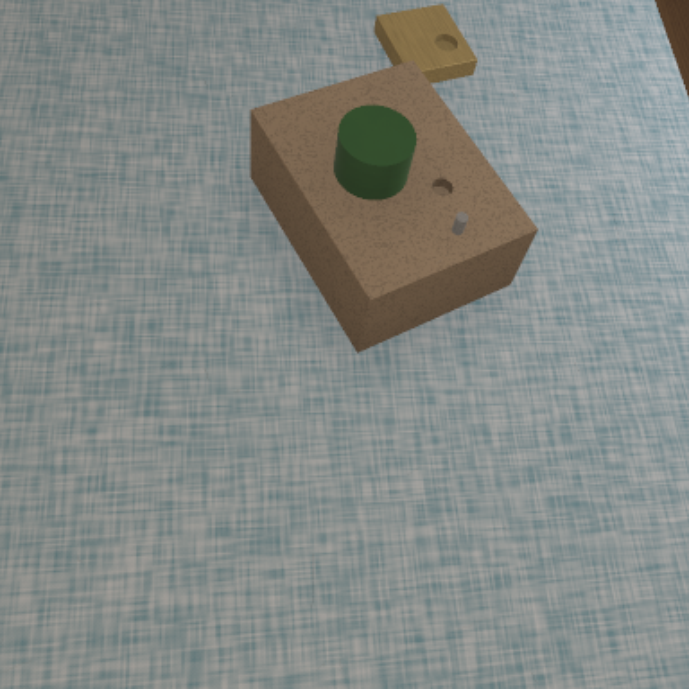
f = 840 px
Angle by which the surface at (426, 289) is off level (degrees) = 90
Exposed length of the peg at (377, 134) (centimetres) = 3.5
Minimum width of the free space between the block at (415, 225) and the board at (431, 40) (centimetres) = 4.3
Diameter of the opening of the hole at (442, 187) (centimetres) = 1.5
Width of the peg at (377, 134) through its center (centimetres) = 5.1
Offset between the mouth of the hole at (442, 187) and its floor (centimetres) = 0.8
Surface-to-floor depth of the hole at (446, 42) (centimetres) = 0.7
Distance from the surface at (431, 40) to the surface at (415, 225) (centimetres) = 24.5
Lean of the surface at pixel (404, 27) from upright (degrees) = 90
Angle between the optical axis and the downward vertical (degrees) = 29
